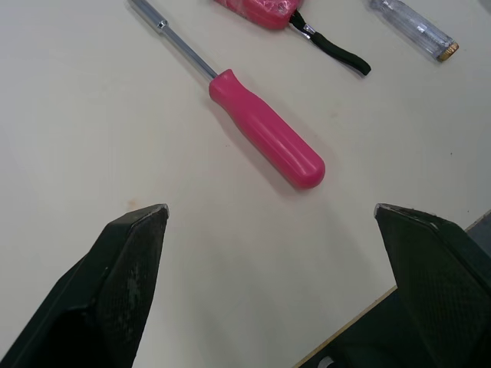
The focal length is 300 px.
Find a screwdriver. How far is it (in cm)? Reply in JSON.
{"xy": [287, 151], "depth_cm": 17.1}
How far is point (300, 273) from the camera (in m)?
0.175
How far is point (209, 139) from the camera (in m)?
0.189
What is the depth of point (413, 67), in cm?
21.8
